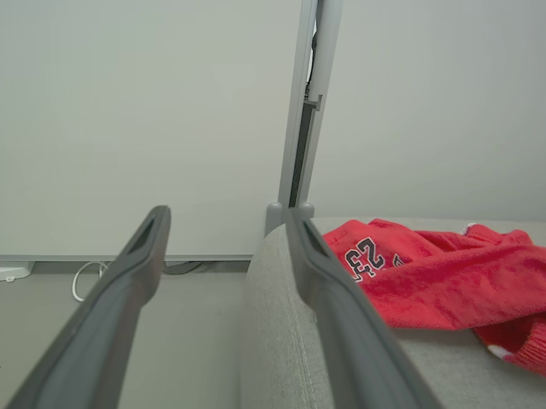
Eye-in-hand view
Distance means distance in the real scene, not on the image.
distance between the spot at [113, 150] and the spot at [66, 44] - 22 centimetres
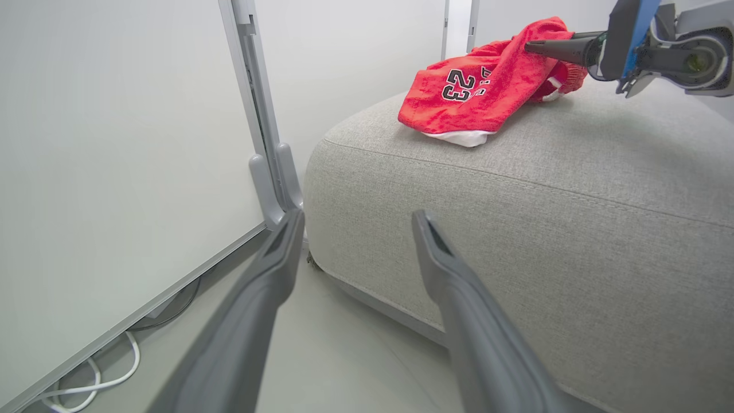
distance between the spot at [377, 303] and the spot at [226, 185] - 38 centimetres
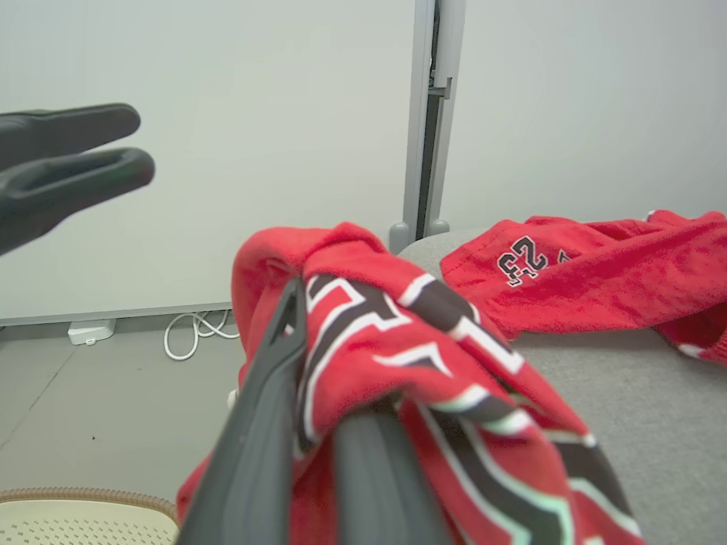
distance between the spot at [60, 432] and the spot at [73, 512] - 30 centimetres
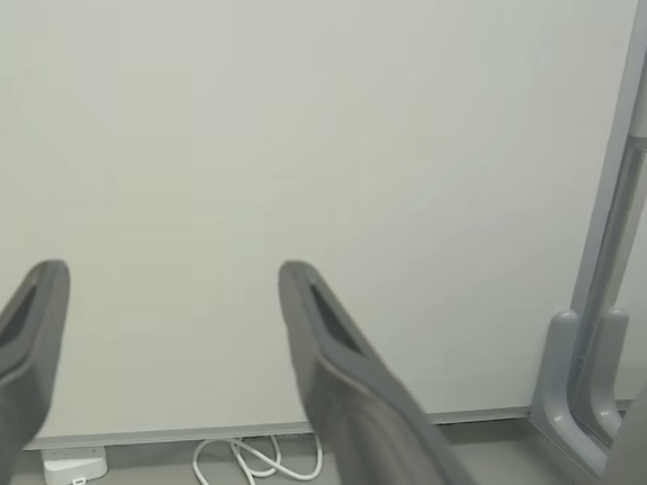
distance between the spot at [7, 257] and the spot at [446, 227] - 57 centimetres
